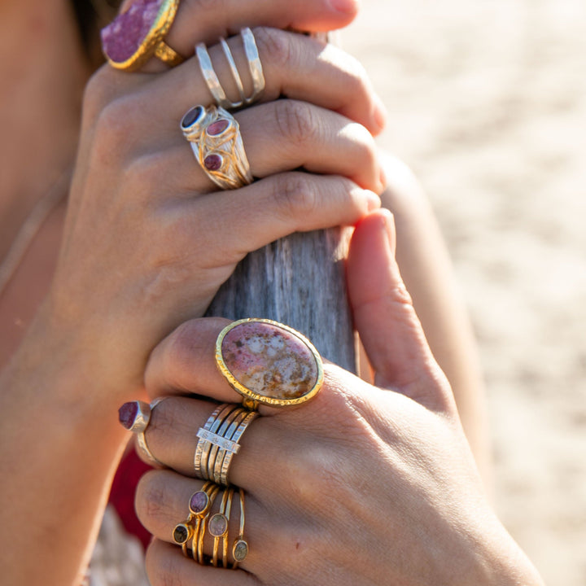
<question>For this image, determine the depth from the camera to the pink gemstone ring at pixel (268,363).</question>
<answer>about 11.4 inches</answer>
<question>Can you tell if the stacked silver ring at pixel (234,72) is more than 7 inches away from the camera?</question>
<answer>yep</answer>
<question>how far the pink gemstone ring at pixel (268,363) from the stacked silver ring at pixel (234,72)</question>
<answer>about 3.3 inches</answer>
